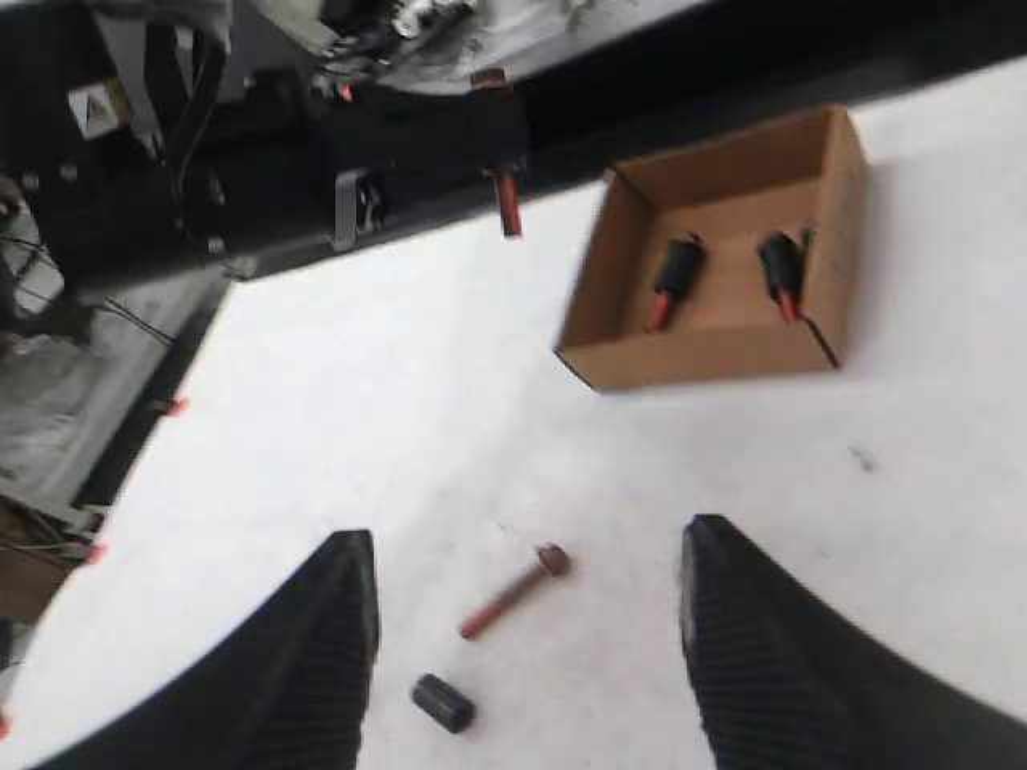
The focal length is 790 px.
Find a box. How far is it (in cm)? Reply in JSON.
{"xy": [790, 175], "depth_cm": 48.1}
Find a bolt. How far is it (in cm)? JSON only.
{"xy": [554, 562], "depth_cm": 42.4}
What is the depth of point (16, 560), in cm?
223.9
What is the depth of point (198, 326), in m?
2.806
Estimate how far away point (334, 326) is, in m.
0.719
